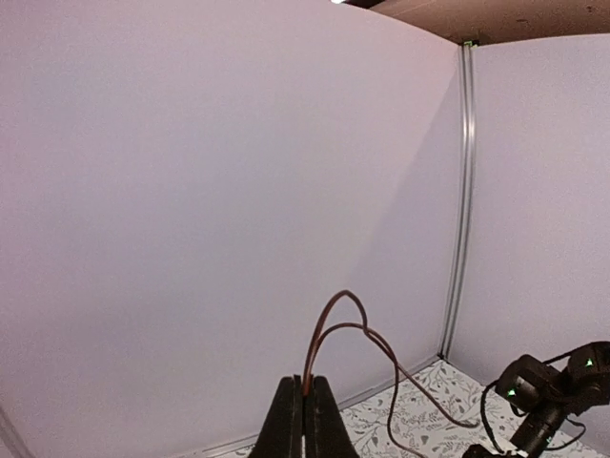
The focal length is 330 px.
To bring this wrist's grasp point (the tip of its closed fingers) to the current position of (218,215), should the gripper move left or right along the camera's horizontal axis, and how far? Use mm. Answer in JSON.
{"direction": "left", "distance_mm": 140}

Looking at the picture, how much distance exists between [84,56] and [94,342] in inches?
18.51

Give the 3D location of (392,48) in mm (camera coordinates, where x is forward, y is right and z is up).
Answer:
(634, 201, 393)

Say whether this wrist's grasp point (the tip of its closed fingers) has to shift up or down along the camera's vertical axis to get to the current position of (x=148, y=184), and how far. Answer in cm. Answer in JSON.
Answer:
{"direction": "up", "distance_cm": 11.4}

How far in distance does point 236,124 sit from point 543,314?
0.834 m

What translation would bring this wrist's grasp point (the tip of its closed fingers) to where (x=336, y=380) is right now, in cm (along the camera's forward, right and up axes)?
(65.8, 8.8, -33.9)

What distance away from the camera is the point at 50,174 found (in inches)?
15.29

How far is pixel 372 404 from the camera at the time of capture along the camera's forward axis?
0.752 metres

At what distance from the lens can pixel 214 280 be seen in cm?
55.3

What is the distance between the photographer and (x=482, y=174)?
786 mm

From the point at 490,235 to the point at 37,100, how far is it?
3.395 feet

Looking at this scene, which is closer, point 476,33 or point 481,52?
point 481,52

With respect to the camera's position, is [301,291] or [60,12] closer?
[60,12]

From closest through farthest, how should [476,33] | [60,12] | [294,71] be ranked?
[60,12] < [294,71] < [476,33]

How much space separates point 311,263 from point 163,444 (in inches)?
20.61

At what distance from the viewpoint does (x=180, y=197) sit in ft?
1.632

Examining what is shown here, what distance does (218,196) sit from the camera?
528 mm

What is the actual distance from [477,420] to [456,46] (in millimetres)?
987

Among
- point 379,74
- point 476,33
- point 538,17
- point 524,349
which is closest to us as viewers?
point 379,74

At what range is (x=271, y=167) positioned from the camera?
1.845ft

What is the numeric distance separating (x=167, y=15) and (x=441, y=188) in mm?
733

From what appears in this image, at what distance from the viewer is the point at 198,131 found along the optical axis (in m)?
0.490

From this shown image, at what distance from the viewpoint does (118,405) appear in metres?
0.499

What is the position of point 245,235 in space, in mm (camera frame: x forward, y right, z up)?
(564, -99, -18)

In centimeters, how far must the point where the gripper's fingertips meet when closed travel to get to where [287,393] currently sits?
1.5

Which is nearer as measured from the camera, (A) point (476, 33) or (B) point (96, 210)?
(B) point (96, 210)

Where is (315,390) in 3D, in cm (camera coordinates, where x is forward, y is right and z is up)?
(8.1, 0.4, -4.5)
